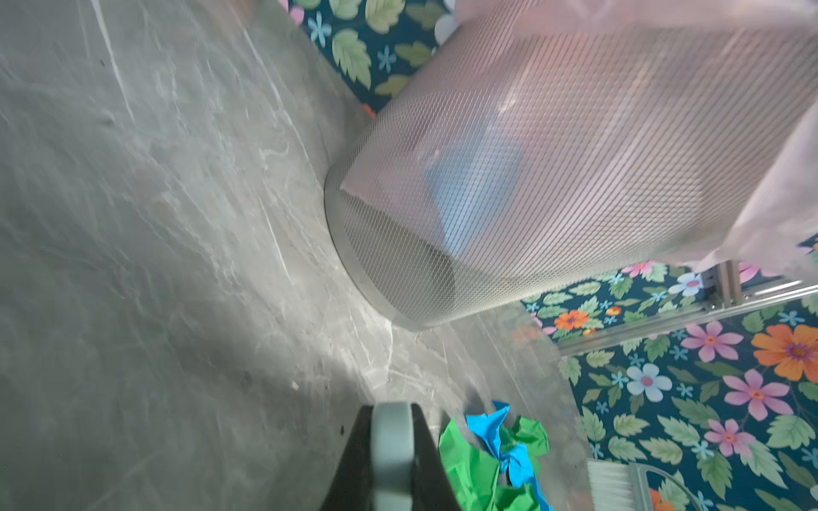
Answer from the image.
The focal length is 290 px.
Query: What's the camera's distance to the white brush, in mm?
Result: 297 mm
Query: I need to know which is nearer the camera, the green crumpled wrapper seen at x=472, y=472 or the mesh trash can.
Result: The mesh trash can
